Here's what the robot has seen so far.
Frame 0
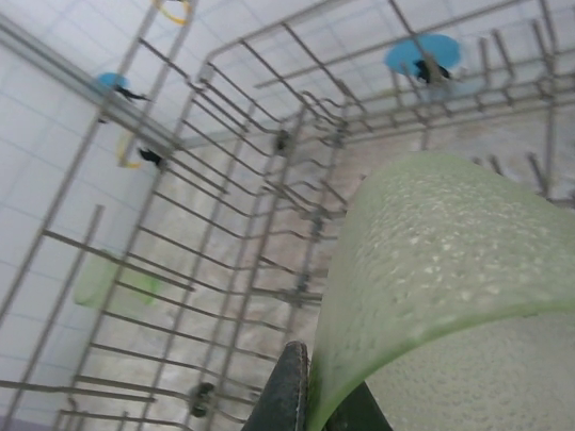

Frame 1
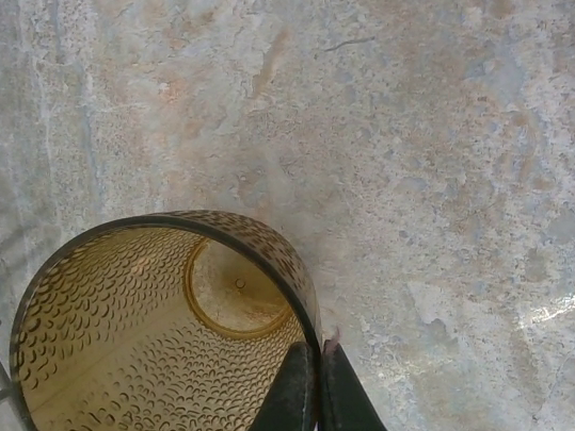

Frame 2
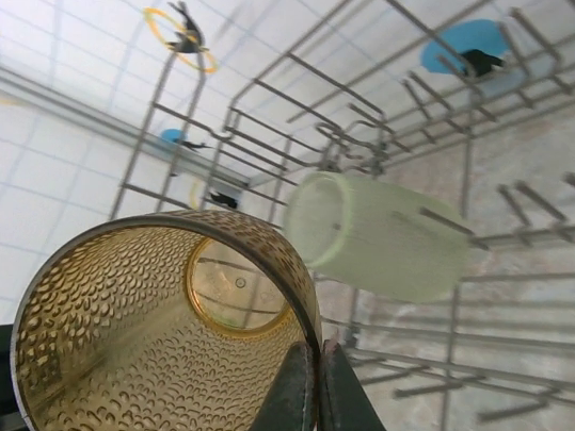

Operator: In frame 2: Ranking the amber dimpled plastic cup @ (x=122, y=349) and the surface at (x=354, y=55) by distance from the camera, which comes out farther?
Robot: surface at (x=354, y=55)
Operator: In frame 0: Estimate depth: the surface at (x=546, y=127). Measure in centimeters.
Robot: 36.0
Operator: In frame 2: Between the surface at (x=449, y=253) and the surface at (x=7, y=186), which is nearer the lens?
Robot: surface at (x=449, y=253)
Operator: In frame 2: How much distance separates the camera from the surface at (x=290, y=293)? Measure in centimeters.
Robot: 8.8
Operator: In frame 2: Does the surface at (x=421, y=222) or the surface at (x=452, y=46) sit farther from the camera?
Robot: surface at (x=452, y=46)
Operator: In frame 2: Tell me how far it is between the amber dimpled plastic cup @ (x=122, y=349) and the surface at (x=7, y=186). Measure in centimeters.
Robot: 70.0
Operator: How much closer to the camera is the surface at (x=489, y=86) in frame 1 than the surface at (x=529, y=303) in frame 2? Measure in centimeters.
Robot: 13.6
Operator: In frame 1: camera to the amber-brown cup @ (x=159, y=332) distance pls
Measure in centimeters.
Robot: 14.1
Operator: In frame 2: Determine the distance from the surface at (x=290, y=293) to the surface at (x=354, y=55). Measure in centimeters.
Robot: 40.3
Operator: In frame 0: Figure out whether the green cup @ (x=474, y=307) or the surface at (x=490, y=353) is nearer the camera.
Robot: green cup @ (x=474, y=307)
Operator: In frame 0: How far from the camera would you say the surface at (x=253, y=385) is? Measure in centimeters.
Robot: 44.2
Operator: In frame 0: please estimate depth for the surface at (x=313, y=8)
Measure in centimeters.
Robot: 43.5
